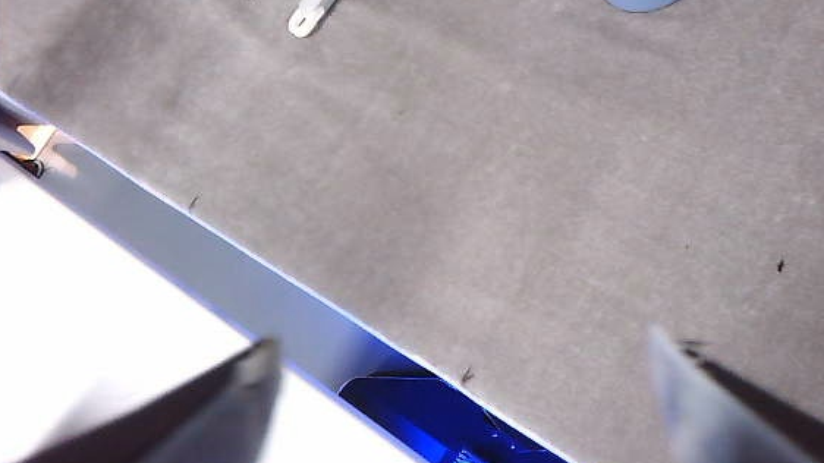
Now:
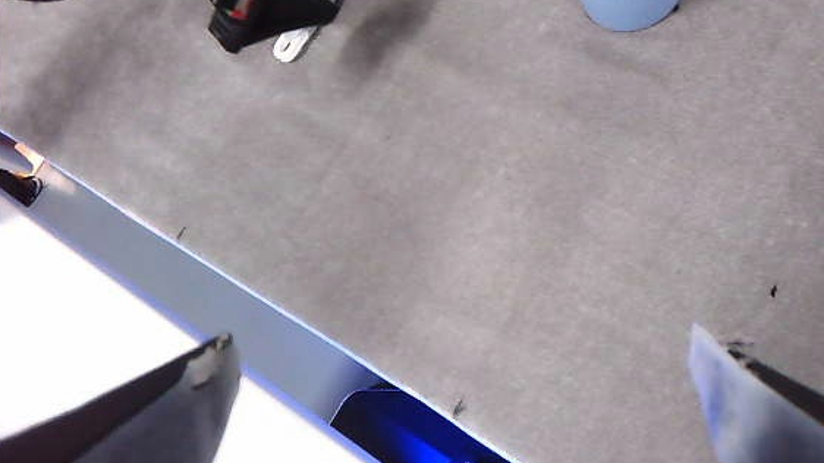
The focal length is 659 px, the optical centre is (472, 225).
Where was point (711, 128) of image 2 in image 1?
[722, 107]
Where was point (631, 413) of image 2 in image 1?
[637, 383]
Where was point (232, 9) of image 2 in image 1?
moved
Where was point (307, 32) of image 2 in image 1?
[322, 8]
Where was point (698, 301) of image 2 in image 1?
[706, 275]
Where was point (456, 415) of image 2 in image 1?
[465, 383]
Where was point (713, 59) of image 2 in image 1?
[725, 40]
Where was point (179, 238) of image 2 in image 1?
[191, 207]
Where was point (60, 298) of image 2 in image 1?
[71, 265]
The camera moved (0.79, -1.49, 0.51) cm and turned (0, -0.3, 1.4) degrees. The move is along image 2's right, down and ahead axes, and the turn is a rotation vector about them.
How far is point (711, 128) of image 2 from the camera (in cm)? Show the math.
In image 1: (722, 107)
Lens distortion: small
Corrected for the turn = (722, 107) rotated by (0, 0.3, -1.4) degrees = (723, 101)
Parallax in y = 101 - 128 = -27 px
Pixels from centre = 101 - 225 = -124 px
Depth = (focal length · move down - pixels from centre · move ahead) / parallax = (659 · (-1.49) - (-124) · 0.51) / (-27) = (-981.91 - (-63.24)) / (-27) = -918.67 / (-27) = 34.0 cm
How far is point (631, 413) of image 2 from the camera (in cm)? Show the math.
In image 1: (637, 383)
Lens distortion: small
Corrected for the turn = (637, 383) rotated by (0, 0.3, -1.4) degrees = (644, 379)
Parallax in y = 379 - 413 = -34 px
Pixels from centre = 379 - 225 = 154 px
Depth = (focal length · move down - pixels from centre · move ahead) / parallax = (659 · (-1.49) - 154 · 0.51) / (-34) = (-981.91 - 78.54) / (-34) = -1060.45 / (-34) = 31.2 cm
